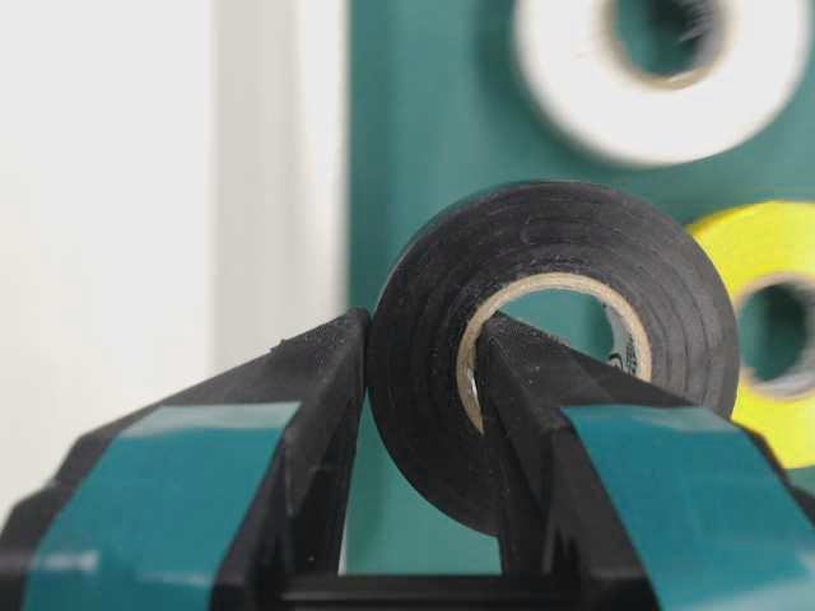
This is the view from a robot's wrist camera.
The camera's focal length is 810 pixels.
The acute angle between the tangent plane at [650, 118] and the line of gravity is 89°.
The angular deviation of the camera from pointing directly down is 4°.
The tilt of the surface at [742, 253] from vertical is 89°.
